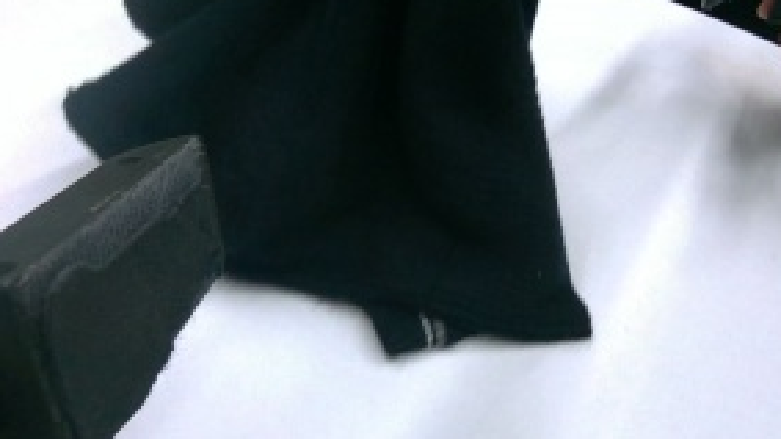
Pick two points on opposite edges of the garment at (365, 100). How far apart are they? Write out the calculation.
Real size ≈ 16.4 cm
Endpoints: (67, 118), (533, 90)
Apparent size = √((533 - 67)² + (118 - 90)²) = 467 px
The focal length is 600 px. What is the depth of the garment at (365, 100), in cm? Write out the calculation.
Distance from the camera = focal length × real size / apparent size = 600 × 16.4 / 467 = 21.1 cm
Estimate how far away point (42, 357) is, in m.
0.058
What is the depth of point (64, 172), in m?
0.251
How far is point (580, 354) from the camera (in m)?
0.238
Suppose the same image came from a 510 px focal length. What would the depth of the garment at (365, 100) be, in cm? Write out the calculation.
Distance from the camera = focal length × real size / apparent size = 510 × 16.4 / 467 = 17.9 cm
